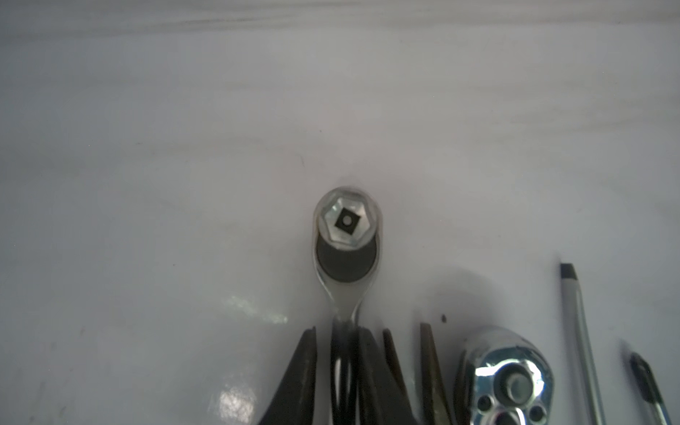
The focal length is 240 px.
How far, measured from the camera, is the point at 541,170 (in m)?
0.11

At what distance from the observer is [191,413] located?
0.316 feet

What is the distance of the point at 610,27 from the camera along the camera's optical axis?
4.78 inches

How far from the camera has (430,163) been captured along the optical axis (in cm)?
11.0

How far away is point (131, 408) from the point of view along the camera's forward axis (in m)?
0.10

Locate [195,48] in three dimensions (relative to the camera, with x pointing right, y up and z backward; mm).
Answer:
(-68, 72, -112)

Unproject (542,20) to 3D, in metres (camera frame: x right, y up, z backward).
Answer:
(0.101, 0.090, -0.120)

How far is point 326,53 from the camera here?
0.375ft

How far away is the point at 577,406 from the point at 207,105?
0.643ft

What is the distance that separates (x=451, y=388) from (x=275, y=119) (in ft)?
0.42

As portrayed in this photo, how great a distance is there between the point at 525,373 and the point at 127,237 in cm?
15.7

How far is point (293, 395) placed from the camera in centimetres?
6.5

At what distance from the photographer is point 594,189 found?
4.40 inches

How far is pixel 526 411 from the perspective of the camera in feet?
0.27

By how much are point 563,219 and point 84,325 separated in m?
0.21

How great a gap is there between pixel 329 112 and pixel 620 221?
13.9 cm

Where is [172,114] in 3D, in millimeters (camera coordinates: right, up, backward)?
(-76, 41, -108)

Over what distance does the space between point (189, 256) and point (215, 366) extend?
43 millimetres
